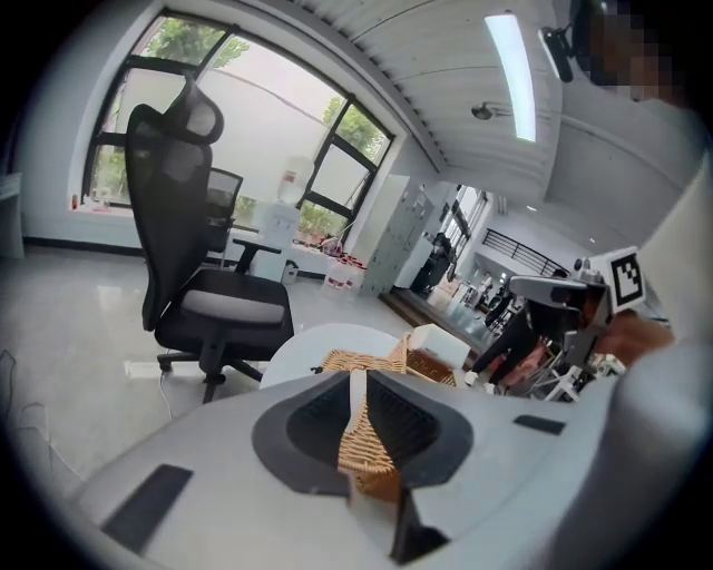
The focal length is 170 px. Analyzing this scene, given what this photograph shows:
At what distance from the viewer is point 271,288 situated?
0.803 m

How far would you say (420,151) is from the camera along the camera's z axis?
234.6 cm

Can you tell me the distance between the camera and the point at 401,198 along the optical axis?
6.868 feet

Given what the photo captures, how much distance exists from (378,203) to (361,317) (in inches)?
65.71

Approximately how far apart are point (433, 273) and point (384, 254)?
1953mm

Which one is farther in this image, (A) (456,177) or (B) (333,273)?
(A) (456,177)

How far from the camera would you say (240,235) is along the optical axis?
5.127 ft

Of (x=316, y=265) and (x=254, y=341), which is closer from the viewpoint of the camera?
(x=254, y=341)

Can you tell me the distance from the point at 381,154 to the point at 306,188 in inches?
54.41

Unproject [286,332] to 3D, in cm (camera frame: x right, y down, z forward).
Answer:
(-27.9, 17.6, 61.2)

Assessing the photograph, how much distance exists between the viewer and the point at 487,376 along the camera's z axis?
6.400ft

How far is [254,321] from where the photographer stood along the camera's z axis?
334 millimetres

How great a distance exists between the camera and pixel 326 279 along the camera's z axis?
2091mm

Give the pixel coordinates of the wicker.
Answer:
(368, 446)

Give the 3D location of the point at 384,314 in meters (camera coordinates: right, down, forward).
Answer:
(0.389, 0.411, 2.473)

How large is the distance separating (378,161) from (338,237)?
1408mm

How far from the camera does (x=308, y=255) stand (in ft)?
7.201

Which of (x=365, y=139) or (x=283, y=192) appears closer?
(x=283, y=192)
